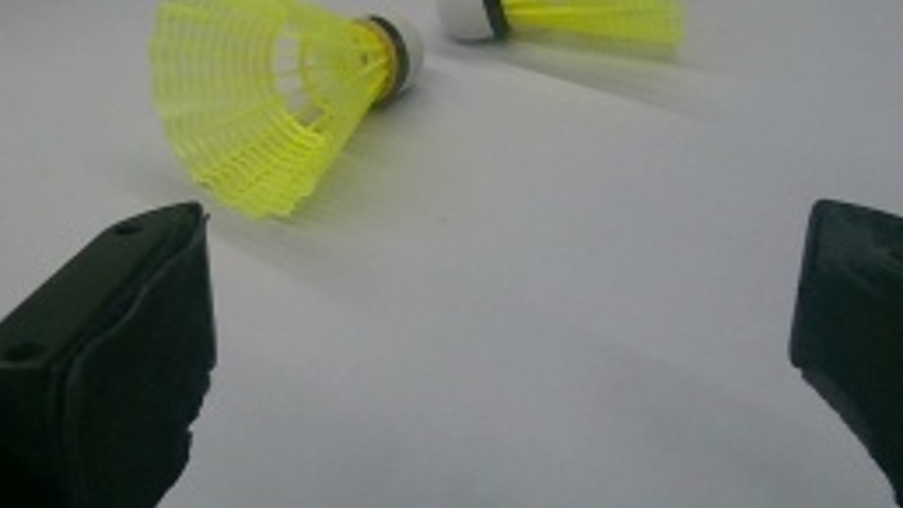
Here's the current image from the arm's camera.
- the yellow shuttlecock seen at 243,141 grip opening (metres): 0.06
